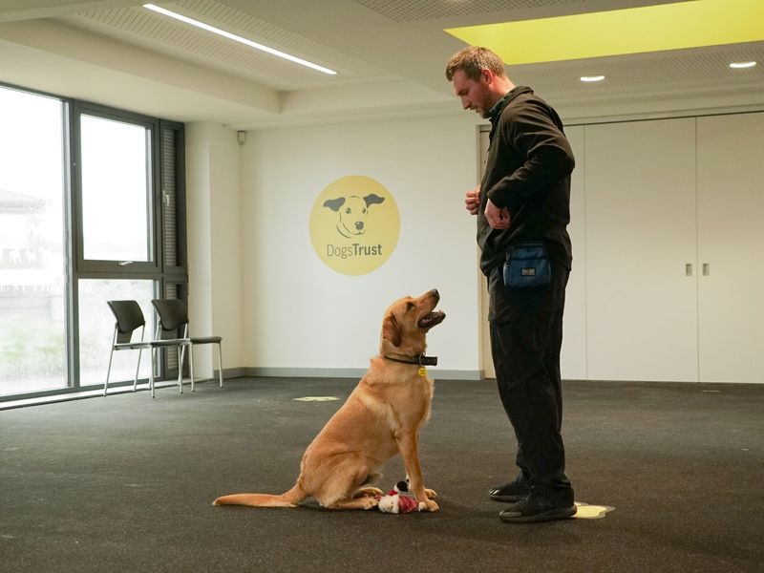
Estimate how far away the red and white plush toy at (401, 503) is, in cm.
351.2
